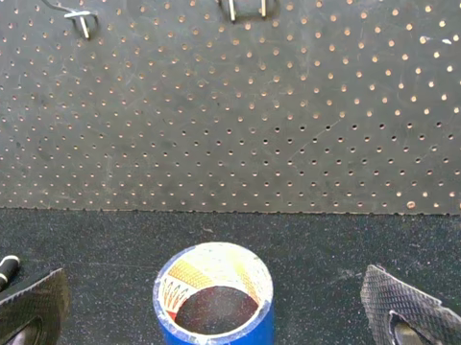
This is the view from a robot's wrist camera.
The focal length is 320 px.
**Question:** how far left or right do the fingers have to go to be in line with the tape roll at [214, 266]
(Unit: cm)
**Answer:** 0.4 left

**Question:** How far in the gripper's pointing direction does the tape roll lie beyond the fingertips? (Unit: cm) Leave out the unit.
**Answer:** 13.0

**Question:** Robot, is the pegboard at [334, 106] under 10 centimetres from your finger tips? (yes/no)
**Answer:** no

